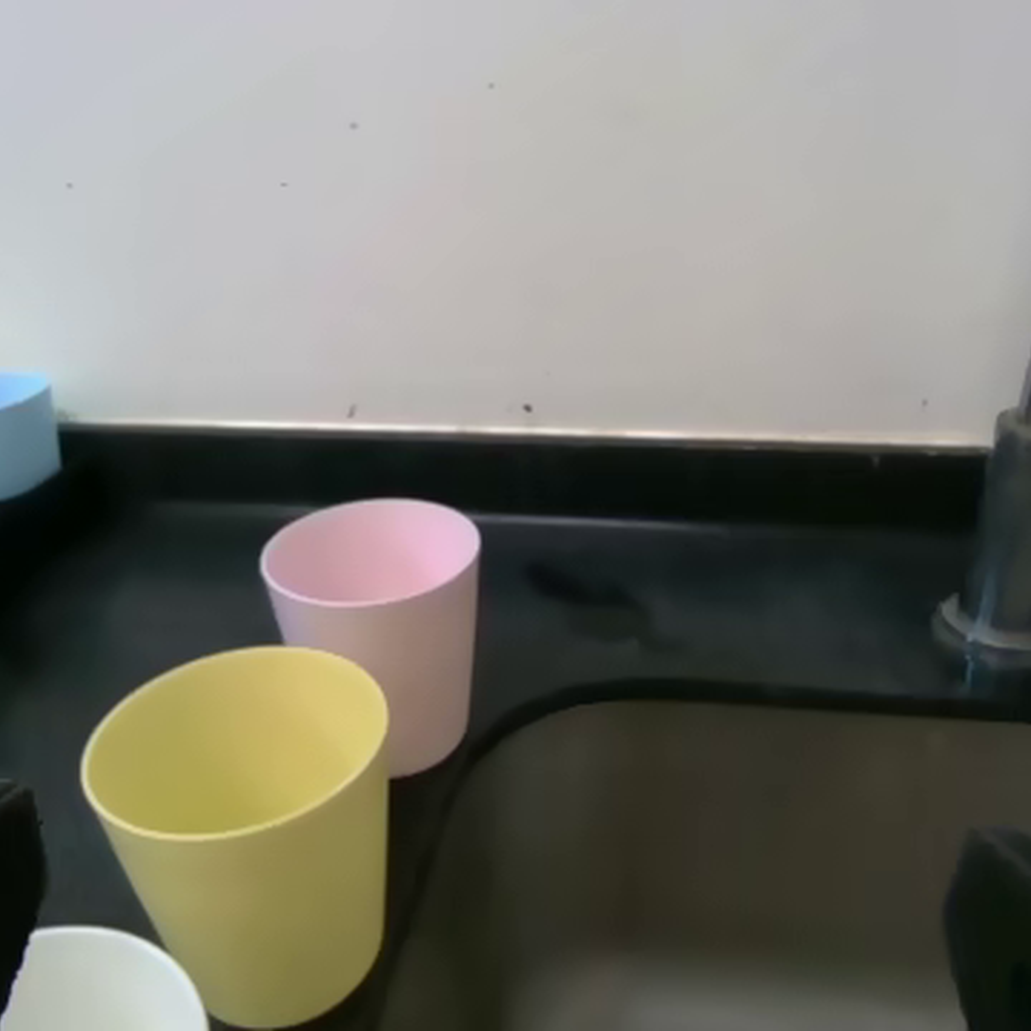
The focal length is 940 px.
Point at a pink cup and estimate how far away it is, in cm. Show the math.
Position in the image: (373, 559)
Edge pixels: (281, 630), (472, 641)
Size in the image = sqrt((472 - 281)^2 + (641 - 630)^2) = 191 px
True size: about 6.6 cm
Depth = focal length * true size / size in the image = 940 * 6.6 / 191 = 32.5 cm
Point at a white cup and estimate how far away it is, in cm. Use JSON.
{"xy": [101, 983], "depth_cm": 18.1}
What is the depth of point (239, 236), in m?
0.49
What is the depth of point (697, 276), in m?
0.46
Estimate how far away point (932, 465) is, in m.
0.47
